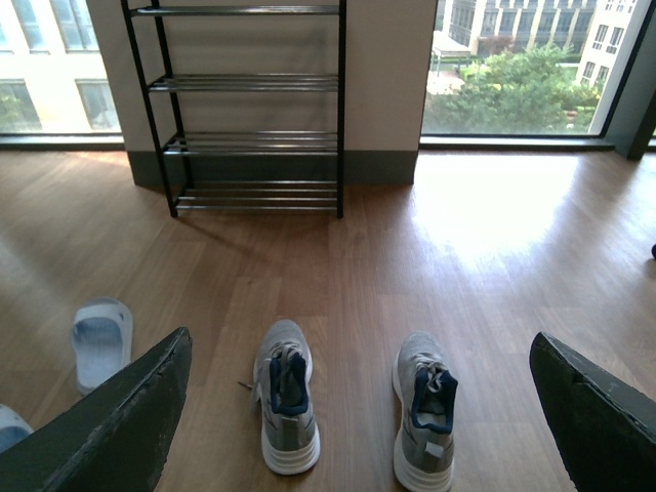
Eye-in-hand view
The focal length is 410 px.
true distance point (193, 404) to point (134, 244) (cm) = 55.8
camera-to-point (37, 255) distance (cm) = 102.5
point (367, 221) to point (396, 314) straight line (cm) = 39.2
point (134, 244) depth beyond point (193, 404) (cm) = 39.6
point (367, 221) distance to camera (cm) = 117.2
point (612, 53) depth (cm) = 158.0
